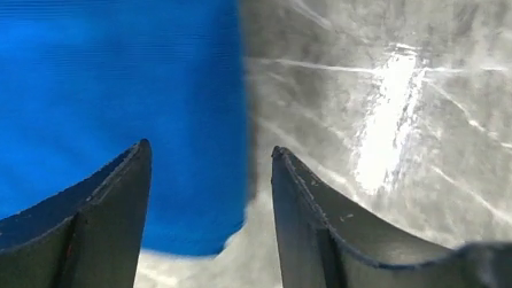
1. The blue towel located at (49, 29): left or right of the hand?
To line up with the blue towel located at (49, 29), the gripper must shift left.
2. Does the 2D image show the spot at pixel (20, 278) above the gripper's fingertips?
No.
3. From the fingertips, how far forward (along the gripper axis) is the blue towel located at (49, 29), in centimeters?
Only counting the approach direction, the blue towel located at (49, 29) is forward of the fingertip plane by 6.6 centimeters.
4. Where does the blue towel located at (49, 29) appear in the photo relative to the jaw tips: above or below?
In the photo, the blue towel located at (49, 29) is above the jaw tips.
